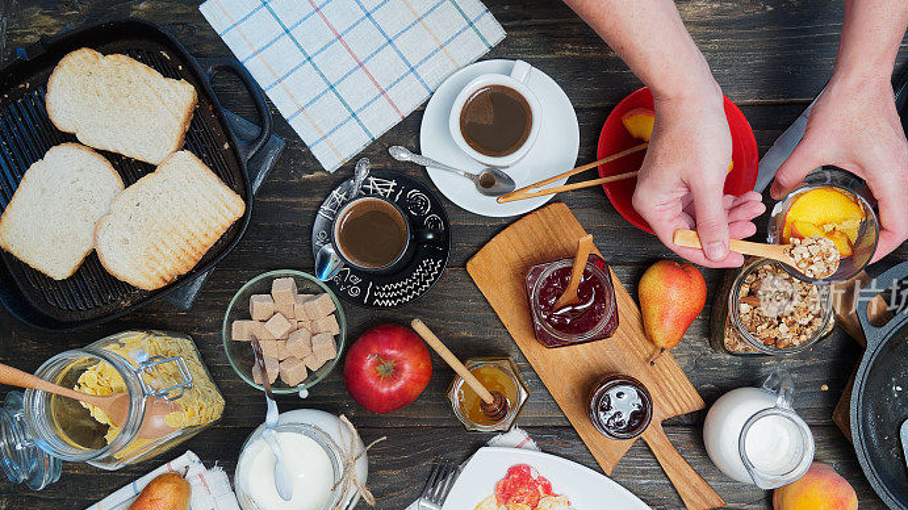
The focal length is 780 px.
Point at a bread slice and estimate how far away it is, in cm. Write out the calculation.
Position in the image: (120, 104)
Edge pixels: (47, 80), (188, 128)
Size in pixels = sqrt((188 - 47)^2 + (128 - 80)^2) = 149 px
Real size ≈ 13.8 cm
Depth = focal length * real size / size in pixels = 780 * 13.8 / 149 = 72.2 cm
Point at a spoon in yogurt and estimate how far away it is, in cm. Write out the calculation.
Position in the image: (270, 431)
Edge pixels: (254, 335), (285, 500)
Size in pixels = sqrt((285 - 254)^2 + (500 - 335)^2) = 168 px
Real size ≈ 14.3 cm
Depth = focal length * real size / size in pixels = 780 * 14.3 / 168 = 66.4 cm
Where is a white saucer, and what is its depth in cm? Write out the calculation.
Position in the image: (523, 171)
Edge pixels: (422, 151), (580, 133)
Size in pixels = sqrt((580 - 422)^2 + (151 - 133)^2) = 159 px
Real size ≈ 14.9 cm
Depth = focal length * real size / size in pixels = 780 * 14.9 / 159 = 73.1 cm
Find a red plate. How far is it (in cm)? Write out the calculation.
Position in the image: (635, 161)
Edge pixels: (598, 158), (758, 150)
Size in pixels = sqrt((758 - 598)^2 + (158 - 150)^2) = 160 px
Real size ≈ 14.8 cm
Depth = focal length * real size / size in pixels = 780 * 14.8 / 160 = 72.2 cm
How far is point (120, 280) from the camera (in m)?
0.73
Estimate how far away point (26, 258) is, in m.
0.72
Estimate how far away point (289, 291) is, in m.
0.71
